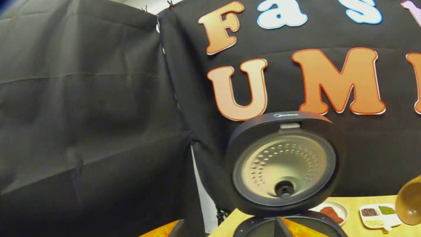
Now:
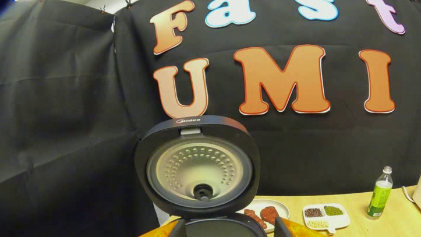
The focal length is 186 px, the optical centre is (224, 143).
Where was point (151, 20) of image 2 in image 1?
[200, 21]
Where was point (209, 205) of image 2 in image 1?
[286, 202]
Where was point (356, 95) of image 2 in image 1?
[407, 97]
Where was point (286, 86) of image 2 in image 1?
[344, 88]
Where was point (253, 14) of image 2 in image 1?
[304, 17]
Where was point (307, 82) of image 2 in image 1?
[364, 84]
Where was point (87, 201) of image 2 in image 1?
[136, 200]
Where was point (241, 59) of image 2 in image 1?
[300, 60]
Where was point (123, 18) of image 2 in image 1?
[167, 19]
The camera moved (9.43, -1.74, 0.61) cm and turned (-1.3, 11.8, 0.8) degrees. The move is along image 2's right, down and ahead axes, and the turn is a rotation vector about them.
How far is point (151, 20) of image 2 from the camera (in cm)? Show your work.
Match in image 1: (200, 21)
Lens distortion: too large to triangulate
Depth by eye ≈ 75.7 cm
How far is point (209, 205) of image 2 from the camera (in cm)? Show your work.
Match in image 1: (286, 202)
Lens distortion: too large to triangulate
Depth by eye ≈ 39.3 cm
